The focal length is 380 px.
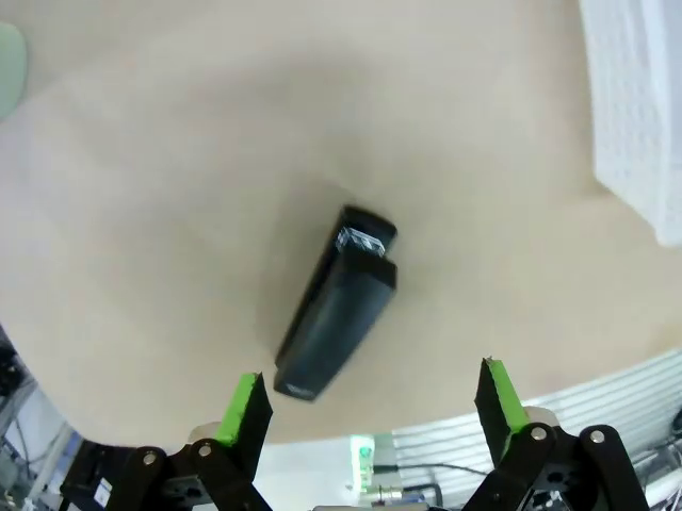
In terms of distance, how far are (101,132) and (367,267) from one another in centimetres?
17.2

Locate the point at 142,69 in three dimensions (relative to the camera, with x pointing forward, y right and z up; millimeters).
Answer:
(168, -112, 111)

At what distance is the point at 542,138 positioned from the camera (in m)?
0.194

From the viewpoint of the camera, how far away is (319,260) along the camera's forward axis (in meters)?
0.226

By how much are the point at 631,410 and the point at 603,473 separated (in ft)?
2.245

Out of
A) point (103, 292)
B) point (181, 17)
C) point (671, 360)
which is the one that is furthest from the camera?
point (671, 360)

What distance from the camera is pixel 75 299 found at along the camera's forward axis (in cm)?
23.3

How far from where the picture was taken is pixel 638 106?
13.5cm

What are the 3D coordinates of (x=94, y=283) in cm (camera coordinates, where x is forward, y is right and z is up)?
(22.8, -17.7, -0.7)

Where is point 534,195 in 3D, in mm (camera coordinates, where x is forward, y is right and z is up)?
(210, 112, 47)

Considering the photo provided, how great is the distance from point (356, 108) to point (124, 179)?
140mm

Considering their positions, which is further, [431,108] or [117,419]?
[117,419]

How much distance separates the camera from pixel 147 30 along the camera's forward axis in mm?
158

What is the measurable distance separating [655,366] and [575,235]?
50.0 cm

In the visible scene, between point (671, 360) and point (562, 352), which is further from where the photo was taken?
point (671, 360)

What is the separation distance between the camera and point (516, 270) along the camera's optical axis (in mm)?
234

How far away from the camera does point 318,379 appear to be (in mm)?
214

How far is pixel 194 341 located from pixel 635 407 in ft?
2.382

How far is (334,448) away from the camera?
44.3 cm

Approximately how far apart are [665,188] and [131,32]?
0.280 metres

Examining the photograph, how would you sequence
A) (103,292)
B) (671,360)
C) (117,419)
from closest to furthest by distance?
(103,292), (117,419), (671,360)

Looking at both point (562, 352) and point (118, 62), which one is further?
point (562, 352)

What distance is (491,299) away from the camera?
0.799 feet
